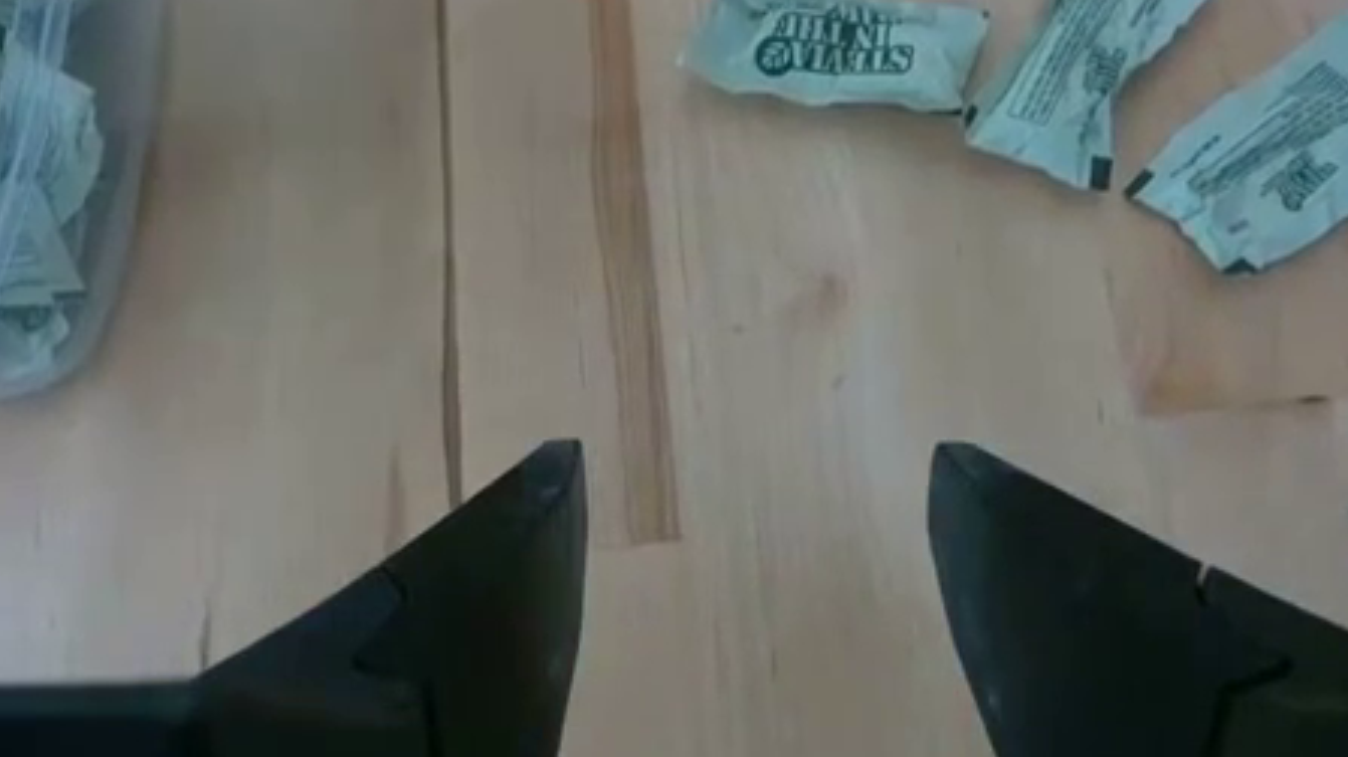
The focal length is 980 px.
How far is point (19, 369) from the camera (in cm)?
21.5
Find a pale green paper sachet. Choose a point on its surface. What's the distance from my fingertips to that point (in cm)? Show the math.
Where the fingertips would meet: pixel (762, 484), depth ≈ 11.0 cm
Pale green paper sachet: pixel (815, 43), depth ≈ 20.5 cm
Ahead = object depth - fingertip depth = 20.5 - 11.0 = 9.5 cm
Right of the fingertips ≈ 2.0 cm
Down from the fingertips ≈ -7.6 cm
Distance = √(ahead² + right² + down²) = √(9.5² + 2.0² + (-7.6)²) = 12.3 cm
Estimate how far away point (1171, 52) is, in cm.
19.7
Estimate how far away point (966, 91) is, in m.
0.201
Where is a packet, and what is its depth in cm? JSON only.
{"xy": [1343, 122], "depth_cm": 18.5}
